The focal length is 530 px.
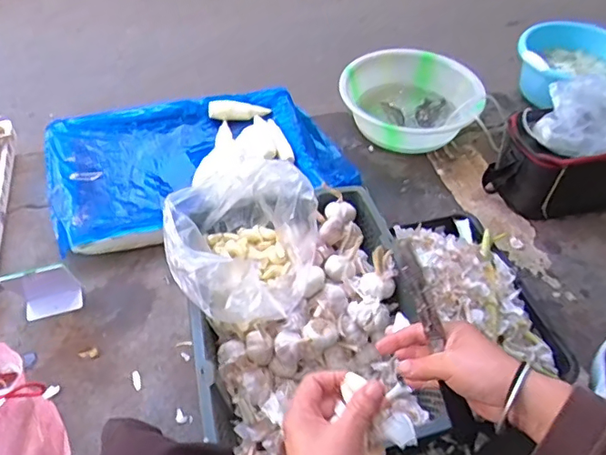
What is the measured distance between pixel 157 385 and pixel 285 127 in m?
0.768

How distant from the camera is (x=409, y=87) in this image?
157.5 centimetres

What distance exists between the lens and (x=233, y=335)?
0.840 m

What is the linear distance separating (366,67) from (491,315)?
3.005ft

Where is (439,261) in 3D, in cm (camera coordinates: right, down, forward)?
(23.4, 5.8, 90.0)

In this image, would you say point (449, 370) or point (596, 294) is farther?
point (596, 294)

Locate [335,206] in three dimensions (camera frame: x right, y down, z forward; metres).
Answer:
(0.060, -0.039, 0.969)

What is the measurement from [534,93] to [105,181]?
125.8cm

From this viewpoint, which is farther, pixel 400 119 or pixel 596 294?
pixel 400 119

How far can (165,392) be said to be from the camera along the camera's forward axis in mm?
970

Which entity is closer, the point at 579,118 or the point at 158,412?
the point at 158,412

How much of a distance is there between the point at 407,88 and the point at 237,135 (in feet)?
1.787

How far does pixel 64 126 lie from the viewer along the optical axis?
54.32 inches

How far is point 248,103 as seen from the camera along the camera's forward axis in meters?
1.498

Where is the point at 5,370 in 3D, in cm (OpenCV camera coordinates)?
(-46.8, 22.5, 82.5)

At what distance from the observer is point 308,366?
845 mm

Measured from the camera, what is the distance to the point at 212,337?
0.840m

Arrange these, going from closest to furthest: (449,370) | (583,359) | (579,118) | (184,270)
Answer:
(449,370) → (184,270) → (583,359) → (579,118)

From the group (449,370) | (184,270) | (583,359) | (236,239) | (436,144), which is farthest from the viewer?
(436,144)

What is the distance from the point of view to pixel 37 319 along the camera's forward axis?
1073mm

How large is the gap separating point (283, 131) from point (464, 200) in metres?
0.511

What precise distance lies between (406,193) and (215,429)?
2.854ft

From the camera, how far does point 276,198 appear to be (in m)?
0.857
